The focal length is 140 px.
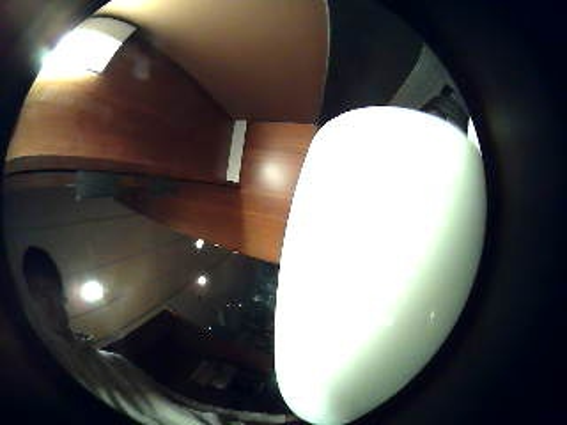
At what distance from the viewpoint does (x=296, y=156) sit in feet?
1.58

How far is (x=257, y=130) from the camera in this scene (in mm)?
520

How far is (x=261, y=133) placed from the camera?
0.52 meters

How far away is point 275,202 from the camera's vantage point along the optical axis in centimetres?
53.6

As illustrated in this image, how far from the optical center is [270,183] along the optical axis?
1.747 feet

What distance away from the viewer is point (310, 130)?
44.8 cm
